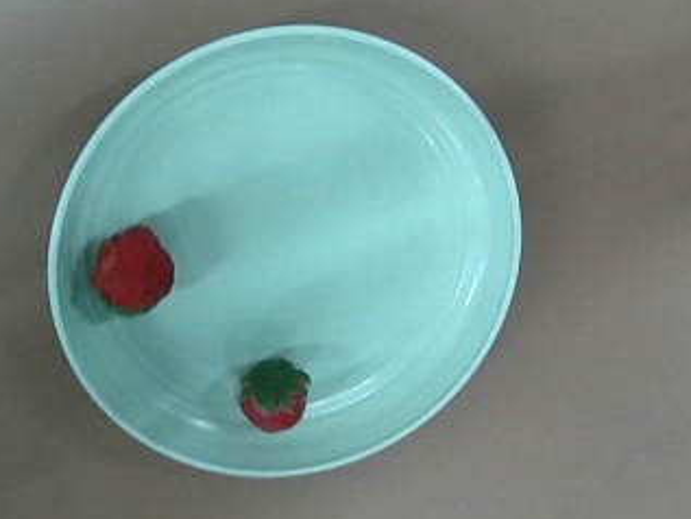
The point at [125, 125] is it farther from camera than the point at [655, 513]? no
